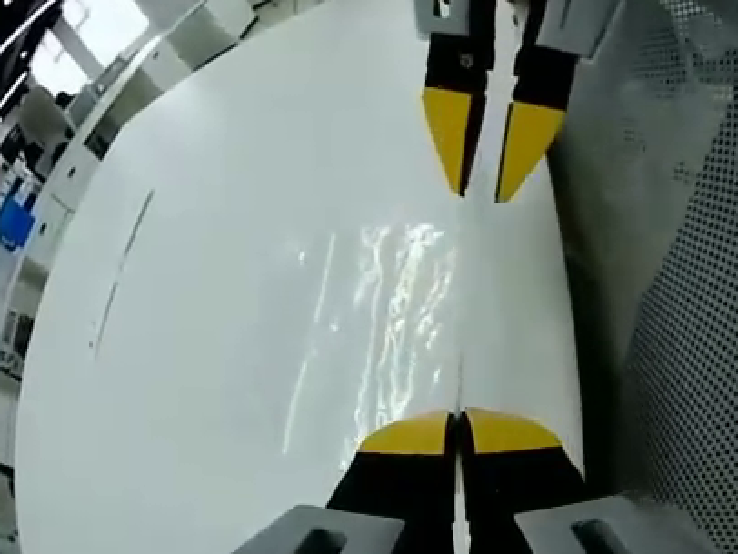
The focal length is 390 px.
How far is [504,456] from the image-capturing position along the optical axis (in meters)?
0.080

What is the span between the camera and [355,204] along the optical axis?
0.309 m

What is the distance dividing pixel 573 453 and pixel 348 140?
0.318 meters

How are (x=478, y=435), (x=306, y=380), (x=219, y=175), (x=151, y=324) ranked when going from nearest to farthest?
1. (x=478, y=435)
2. (x=306, y=380)
3. (x=151, y=324)
4. (x=219, y=175)

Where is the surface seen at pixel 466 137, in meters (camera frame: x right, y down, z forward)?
(0.037, -0.055, 0.142)

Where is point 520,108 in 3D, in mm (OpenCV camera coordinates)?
(54, -62, 124)

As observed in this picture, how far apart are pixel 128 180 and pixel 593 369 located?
85.2 centimetres

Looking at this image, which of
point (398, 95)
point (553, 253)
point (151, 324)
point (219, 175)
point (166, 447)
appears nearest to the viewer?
point (553, 253)

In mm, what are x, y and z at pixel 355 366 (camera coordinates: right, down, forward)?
(-10, 57, 244)

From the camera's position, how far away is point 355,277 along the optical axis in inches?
10.85

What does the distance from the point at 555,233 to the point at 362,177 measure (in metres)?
0.170

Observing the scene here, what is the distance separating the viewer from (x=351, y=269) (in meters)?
0.280

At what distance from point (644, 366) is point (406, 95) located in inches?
12.42

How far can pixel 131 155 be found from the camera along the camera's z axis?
2.542ft

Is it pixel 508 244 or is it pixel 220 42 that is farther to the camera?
pixel 220 42

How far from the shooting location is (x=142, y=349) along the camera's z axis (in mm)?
381

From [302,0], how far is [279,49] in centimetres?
375.8

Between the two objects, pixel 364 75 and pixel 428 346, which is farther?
pixel 364 75

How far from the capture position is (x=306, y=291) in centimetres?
29.3

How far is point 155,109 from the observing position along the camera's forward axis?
34.73 inches

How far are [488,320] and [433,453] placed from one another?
140 millimetres

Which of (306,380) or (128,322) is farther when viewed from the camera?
(128,322)

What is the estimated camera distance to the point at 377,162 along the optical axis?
319 millimetres
